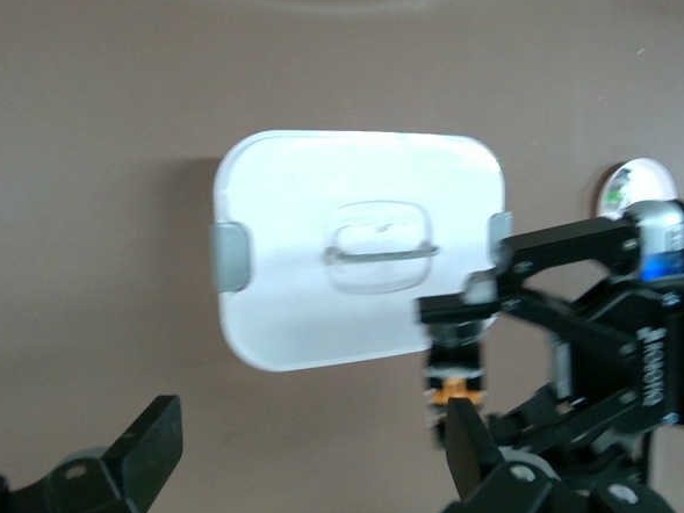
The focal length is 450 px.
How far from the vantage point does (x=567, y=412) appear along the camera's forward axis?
0.775ft

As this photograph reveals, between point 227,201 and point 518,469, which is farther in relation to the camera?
point 227,201

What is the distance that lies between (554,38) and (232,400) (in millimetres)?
742

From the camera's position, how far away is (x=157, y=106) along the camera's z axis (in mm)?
526

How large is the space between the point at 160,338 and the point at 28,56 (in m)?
0.344

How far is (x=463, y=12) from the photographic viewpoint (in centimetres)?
66.0

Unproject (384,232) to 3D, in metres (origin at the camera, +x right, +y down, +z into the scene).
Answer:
(0.045, -0.025, 0.473)

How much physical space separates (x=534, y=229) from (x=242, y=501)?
0.600m

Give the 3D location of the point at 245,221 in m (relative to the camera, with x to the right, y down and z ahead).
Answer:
(-0.090, -0.033, 0.421)

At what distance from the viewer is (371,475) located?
66.5 centimetres

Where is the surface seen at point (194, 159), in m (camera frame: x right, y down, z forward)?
(-0.180, -0.118, 0.545)

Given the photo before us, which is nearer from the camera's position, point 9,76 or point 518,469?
point 518,469

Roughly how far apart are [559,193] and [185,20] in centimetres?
61.8

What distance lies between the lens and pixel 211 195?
1.824ft

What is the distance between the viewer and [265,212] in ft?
1.401

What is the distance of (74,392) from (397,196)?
1.422 feet

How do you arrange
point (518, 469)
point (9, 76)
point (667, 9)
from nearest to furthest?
point (518, 469) < point (9, 76) < point (667, 9)

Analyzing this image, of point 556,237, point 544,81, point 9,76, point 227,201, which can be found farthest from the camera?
point 544,81

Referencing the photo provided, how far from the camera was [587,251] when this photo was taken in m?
0.218

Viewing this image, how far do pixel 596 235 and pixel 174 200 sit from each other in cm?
46.3

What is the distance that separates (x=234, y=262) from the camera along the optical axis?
1.371 ft

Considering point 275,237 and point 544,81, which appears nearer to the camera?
point 275,237

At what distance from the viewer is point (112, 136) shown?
0.513 metres
